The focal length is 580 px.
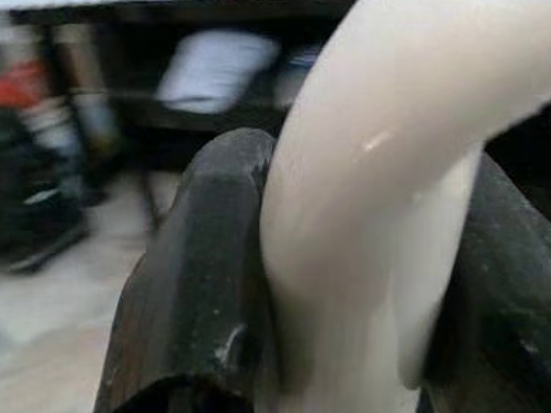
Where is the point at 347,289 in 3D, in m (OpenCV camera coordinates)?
(0.008, 0.009, 0.062)

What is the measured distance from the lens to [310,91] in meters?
0.062

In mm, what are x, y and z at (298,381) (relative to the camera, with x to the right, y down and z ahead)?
(3, 21, 72)

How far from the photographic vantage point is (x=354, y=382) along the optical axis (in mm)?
71

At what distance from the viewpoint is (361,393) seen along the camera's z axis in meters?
0.072

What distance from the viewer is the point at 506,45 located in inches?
2.35

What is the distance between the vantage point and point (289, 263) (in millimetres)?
62

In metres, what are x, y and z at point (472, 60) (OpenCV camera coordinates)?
(0.021, -0.016, 0.061)

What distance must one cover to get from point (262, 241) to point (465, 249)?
0.022 m

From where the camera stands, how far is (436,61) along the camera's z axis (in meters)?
0.062

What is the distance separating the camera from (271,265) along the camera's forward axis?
0.064m

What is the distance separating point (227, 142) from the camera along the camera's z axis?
8.5 cm

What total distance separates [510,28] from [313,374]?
4.5 centimetres

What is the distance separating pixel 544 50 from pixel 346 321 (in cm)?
3.6

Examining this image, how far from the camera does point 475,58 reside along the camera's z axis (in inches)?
2.39
